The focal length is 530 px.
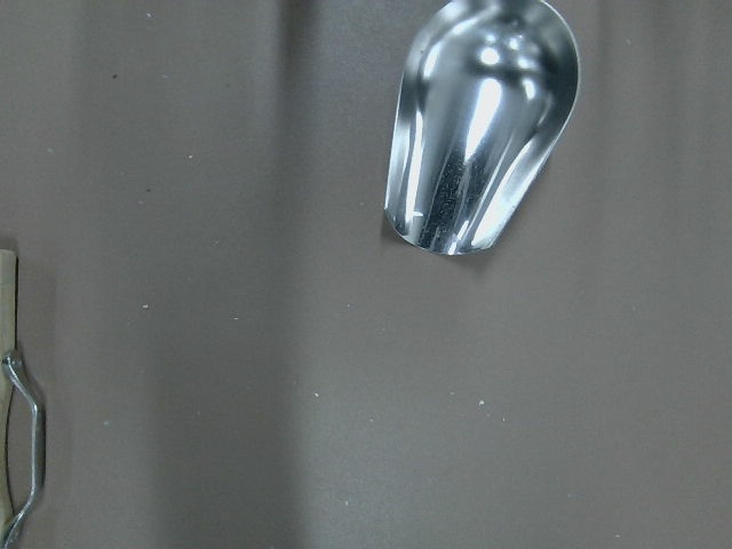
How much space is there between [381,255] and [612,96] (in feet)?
0.59

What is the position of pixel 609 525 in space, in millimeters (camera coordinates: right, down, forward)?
(154, 161, 335)

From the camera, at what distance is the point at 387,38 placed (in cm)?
33.3

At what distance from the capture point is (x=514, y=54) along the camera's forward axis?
0.30m

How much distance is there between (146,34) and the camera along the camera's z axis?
0.33m

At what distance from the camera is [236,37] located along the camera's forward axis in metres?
0.33

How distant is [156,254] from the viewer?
327 millimetres

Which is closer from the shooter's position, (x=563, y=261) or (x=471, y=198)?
(x=471, y=198)

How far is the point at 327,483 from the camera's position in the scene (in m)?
0.33

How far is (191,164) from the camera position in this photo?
328 mm

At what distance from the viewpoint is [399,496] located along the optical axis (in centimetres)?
33.1

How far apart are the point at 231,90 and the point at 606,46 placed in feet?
0.79

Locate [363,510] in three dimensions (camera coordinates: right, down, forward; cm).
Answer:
(-0.3, 14.9, 33.0)

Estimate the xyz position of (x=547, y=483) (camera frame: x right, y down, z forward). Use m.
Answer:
(0.114, 0.133, 0.334)

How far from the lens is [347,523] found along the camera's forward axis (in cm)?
33.0

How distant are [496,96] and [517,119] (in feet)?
0.06

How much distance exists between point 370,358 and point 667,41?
278mm

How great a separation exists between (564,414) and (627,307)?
79 mm

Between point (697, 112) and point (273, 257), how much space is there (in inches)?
11.23

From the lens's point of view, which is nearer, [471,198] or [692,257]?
[471,198]
